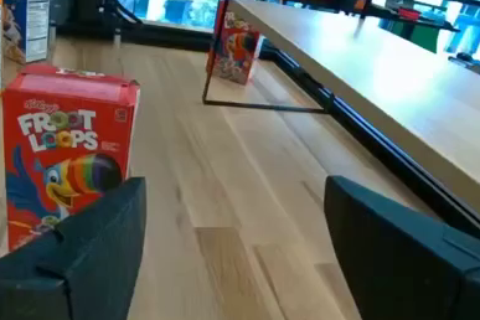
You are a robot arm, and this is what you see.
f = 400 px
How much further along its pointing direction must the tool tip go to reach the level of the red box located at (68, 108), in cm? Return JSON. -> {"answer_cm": 12.0}
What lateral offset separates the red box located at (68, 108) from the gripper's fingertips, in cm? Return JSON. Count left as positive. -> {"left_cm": 8.7}
